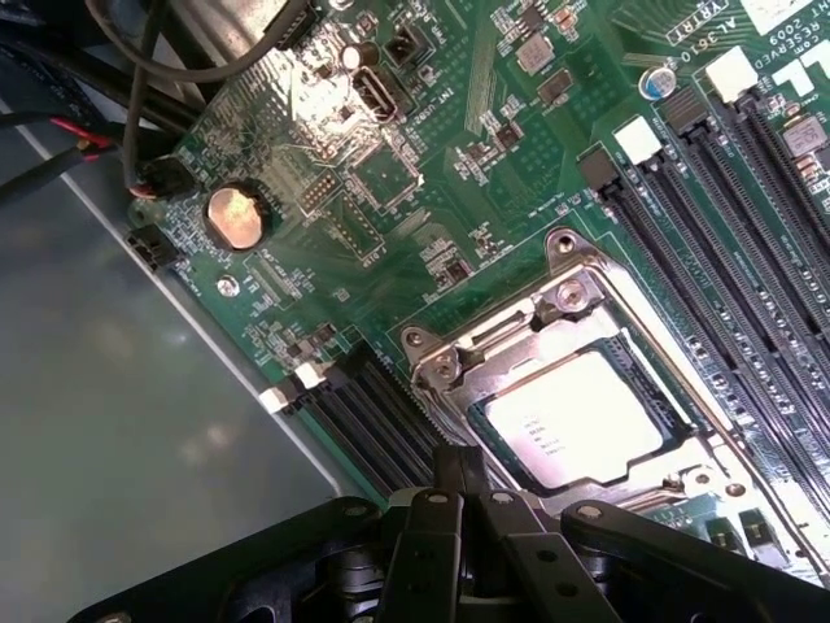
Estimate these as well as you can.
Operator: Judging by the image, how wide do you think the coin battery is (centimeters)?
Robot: 2.0 cm
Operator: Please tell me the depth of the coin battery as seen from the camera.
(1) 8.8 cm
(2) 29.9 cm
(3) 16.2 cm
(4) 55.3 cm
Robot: 3
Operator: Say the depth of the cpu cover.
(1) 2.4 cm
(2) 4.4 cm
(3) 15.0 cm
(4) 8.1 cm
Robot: 3
